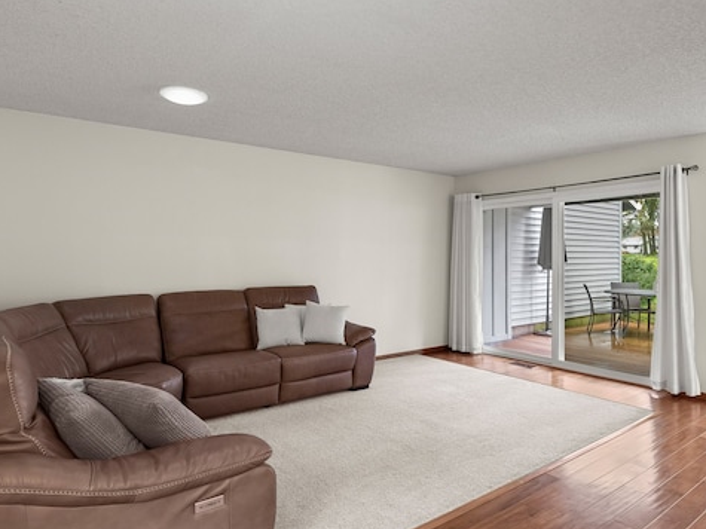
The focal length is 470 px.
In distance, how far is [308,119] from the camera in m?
4.04

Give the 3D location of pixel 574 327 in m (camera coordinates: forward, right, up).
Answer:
(5.81, 2.78, -0.79)

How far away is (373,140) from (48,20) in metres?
2.87

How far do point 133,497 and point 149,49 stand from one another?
7.66 feet

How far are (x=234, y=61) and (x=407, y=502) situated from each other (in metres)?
2.73

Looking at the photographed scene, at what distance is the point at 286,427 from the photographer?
147 inches

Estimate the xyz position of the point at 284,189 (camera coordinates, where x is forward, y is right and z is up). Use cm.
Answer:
(530, -75, 84)

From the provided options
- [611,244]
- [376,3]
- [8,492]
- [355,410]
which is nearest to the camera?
[8,492]

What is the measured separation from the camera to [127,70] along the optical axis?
305 centimetres

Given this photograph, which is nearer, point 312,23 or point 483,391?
point 312,23

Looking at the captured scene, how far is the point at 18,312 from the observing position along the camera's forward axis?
130 inches

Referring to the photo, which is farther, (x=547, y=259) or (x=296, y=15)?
(x=547, y=259)

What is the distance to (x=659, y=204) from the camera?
4566mm

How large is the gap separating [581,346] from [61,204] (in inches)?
232

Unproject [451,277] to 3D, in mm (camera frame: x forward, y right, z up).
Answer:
(6676, 1405, -177)

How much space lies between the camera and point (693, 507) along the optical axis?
2.45m

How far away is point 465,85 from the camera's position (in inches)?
124

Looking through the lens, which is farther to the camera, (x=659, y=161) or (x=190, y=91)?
(x=659, y=161)

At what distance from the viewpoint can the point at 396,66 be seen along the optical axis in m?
2.85

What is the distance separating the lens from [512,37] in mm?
2438

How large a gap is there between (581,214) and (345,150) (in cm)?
307

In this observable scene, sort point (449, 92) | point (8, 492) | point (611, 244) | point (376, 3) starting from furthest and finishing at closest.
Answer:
point (611, 244) > point (449, 92) > point (376, 3) > point (8, 492)

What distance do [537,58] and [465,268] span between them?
3971 mm
